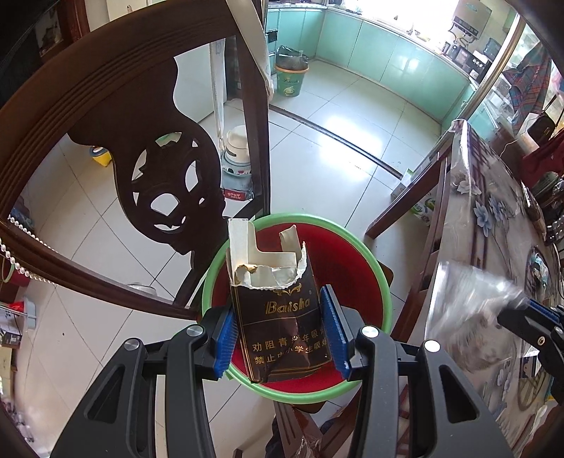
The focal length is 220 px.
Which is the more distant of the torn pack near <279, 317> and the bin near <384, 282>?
The bin
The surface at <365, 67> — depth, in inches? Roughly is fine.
Roughly 68 in
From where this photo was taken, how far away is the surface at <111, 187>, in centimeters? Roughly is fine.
Roughly 102 cm
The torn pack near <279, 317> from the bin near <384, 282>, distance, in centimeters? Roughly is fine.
Roughly 22 cm
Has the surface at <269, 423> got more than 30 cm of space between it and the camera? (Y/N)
Y
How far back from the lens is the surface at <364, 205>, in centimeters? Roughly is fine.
Roughly 112 cm
